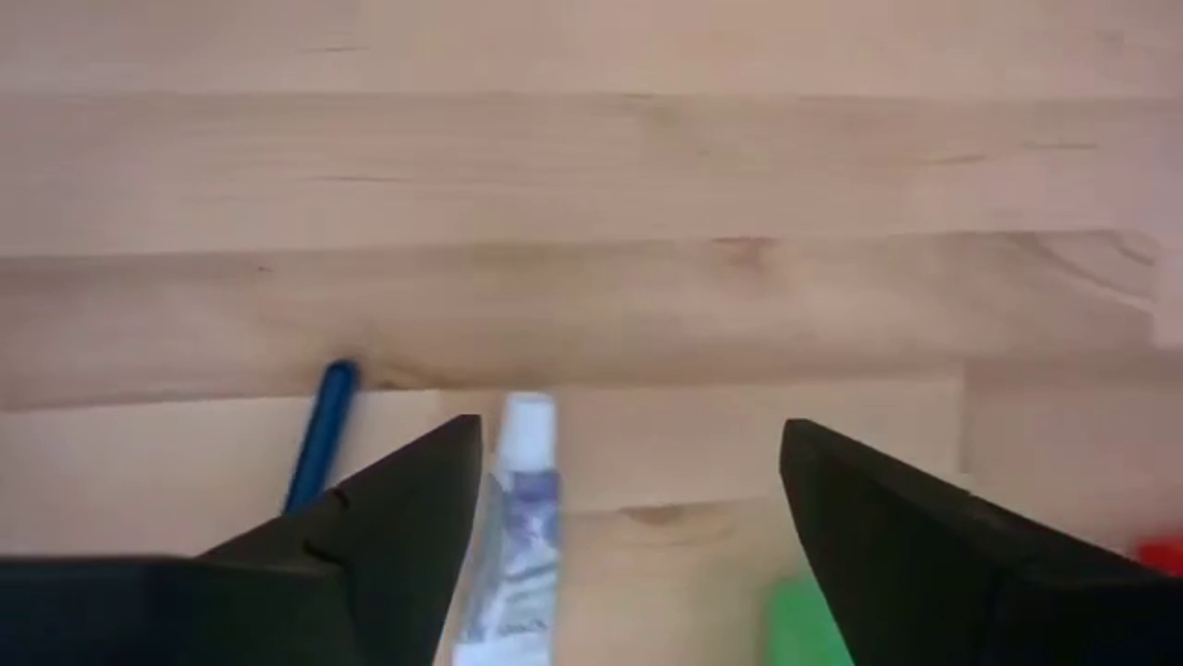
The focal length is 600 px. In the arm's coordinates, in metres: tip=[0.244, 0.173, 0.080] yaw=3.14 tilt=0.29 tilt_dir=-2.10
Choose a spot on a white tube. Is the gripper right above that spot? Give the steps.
White tube: pixel (512, 528)
Spot straight below the gripper: (578, 364)
Error right in the picture ≈ -0.022 m
Error up in the picture ≈ -0.046 m
Picture right, in the arm's axes = (cos(yaw), sin(yaw)) = (cos(3.14), sin(3.14)) = (-1.000, 0.002)
Picture up, in the arm's axes = (-sin(yaw), cos(yaw)) = (-0.002, -1.000)
Move = error right × picture right + error up × picture up = -0.022 × (-1.000, 0.002) + (-0.046) × (-0.002, -1.000) = (0.022, 0.046) m
Target = tip + move = (0.244, 0.173) + (0.022, 0.046) = (0.266, 0.219) m
Length of the move = √(0.022² + 0.046²) = 0.051 m
Lined up (within 0.02 m)? 0.051 ≥ 0.02, so no
